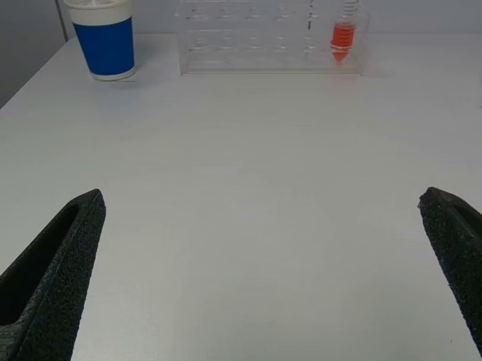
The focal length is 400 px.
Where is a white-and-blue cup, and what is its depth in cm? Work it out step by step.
Location: (101, 20)
Opposite edges: (78, 37), (132, 34)
Apparent size = sqrt((132 - 78)**2 + (37 - 34)**2) = 54 px
Real size ~ 6.4 cm
Depth = focal length * real size / apparent size = 400 * 6.4 / 54 = 47.4 cm
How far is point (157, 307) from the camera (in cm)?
24.9
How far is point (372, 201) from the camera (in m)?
0.325
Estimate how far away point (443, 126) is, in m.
0.418
